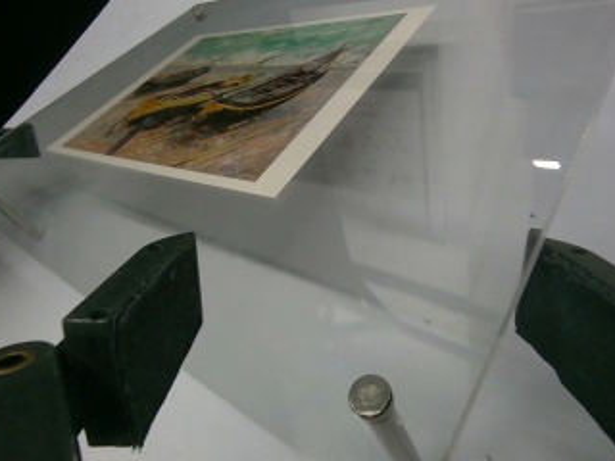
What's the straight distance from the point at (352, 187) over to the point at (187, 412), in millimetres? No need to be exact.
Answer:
My estimate is 116mm.
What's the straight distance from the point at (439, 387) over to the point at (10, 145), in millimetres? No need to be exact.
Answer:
My estimate is 318mm.
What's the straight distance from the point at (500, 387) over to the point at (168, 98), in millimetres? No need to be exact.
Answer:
My estimate is 206mm.
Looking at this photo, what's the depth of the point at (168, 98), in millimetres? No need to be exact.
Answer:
227mm.
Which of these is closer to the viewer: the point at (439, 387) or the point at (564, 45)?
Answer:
The point at (439, 387) is the nearer one.
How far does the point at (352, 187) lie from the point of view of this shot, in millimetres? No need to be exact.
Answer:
The depth is 186mm.
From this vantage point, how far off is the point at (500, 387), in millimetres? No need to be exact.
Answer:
Maybe 120mm.
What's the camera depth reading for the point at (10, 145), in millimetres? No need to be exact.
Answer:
Looks like 296mm.
